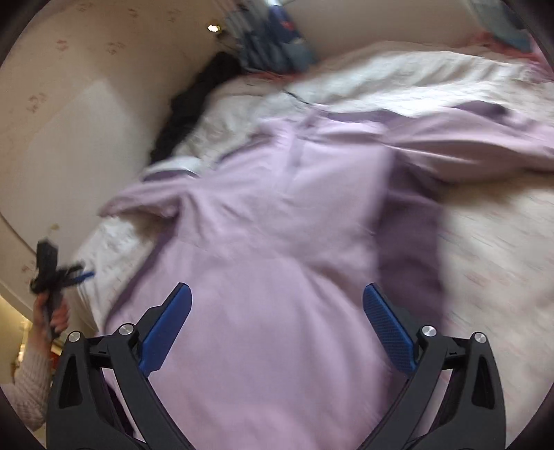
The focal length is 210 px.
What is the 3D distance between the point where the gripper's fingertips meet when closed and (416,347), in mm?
89

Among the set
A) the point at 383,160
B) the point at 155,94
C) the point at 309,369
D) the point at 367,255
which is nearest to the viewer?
the point at 309,369

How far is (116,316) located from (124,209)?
343 millimetres

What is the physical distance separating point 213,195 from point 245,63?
83.0cm

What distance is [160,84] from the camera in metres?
0.894

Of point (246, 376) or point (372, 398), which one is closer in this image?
point (372, 398)

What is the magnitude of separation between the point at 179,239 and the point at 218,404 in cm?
27.4

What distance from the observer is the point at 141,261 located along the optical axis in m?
0.424

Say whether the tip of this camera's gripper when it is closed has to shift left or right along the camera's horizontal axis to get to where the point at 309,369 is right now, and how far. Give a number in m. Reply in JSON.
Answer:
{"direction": "right", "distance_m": 0.026}

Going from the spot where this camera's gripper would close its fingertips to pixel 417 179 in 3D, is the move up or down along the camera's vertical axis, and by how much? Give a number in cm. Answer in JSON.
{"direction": "up", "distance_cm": 9.0}

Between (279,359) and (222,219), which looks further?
(222,219)

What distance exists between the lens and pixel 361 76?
0.452 m

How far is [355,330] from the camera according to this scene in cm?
15.3

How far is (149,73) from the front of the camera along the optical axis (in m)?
0.818

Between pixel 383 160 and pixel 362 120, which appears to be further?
pixel 362 120

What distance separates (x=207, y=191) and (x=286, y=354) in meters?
0.330

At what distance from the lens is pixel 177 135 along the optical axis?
0.803 metres

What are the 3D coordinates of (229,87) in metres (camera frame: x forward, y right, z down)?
(0.756, -0.199, -0.591)

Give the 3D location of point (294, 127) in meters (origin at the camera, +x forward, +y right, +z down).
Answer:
(0.398, 0.037, -0.200)

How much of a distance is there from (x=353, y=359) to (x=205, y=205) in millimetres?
329

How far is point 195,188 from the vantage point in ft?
1.415

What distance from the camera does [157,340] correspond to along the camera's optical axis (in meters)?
0.067

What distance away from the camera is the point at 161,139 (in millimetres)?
772

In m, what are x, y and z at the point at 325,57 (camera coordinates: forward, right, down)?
(0.664, 0.203, -0.703)

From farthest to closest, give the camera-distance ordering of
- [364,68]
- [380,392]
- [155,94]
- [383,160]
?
[155,94] → [364,68] → [383,160] → [380,392]

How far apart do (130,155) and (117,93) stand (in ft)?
1.202

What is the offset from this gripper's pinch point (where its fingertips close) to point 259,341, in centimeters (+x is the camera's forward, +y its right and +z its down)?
(5.3, -1.7, 7.2)
